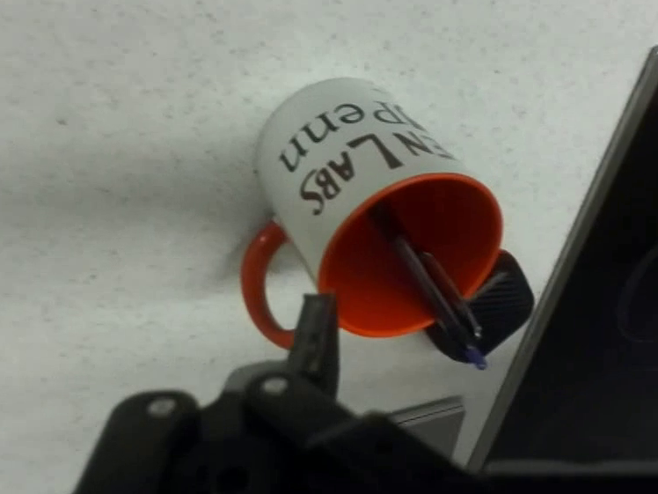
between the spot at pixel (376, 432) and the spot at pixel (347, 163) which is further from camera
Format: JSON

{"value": "spot at pixel (347, 163)"}

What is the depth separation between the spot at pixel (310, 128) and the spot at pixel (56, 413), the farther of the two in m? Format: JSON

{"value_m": 0.090}

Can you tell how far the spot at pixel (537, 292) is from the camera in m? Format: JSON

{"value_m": 0.456}

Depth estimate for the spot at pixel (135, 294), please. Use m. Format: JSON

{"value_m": 0.346}

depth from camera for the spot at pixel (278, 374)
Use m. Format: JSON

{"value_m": 0.120}

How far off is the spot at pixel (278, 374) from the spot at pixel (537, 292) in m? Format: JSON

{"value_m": 0.372}

